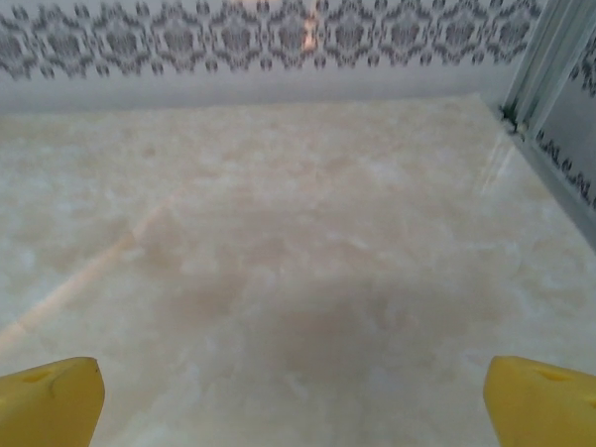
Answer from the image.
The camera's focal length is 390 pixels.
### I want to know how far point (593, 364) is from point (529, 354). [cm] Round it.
4 cm.

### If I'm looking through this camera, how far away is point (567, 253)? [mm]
301 mm.

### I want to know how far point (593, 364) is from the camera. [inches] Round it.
9 in.

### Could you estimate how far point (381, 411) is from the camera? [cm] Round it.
22 cm.

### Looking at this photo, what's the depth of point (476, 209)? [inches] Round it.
13 in.

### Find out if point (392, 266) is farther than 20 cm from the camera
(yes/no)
Yes.

